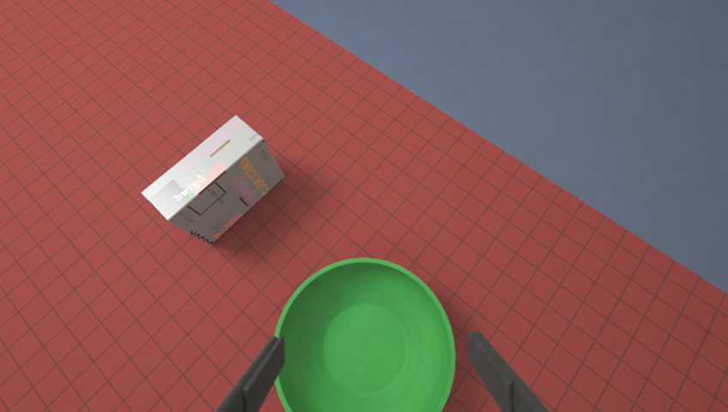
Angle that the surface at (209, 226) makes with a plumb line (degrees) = 0 degrees
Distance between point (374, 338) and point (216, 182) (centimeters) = 18.1 cm
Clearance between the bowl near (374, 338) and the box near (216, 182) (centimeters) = 10.0 cm
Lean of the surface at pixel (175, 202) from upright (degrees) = 90 degrees
